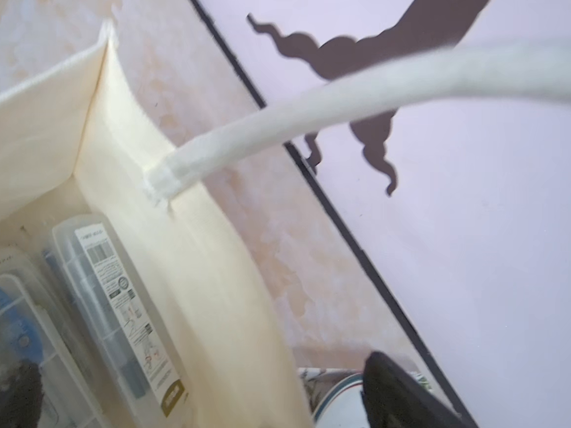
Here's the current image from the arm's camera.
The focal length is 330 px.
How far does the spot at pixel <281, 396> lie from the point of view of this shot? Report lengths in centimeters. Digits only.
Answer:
14.0
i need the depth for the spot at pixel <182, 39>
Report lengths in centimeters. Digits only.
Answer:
33.3
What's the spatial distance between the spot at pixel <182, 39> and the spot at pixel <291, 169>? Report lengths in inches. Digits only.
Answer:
7.1
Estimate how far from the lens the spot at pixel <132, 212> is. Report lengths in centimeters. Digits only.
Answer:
16.3
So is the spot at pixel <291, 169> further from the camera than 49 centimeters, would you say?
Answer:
Nope
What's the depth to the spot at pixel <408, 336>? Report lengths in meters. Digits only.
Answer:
0.464
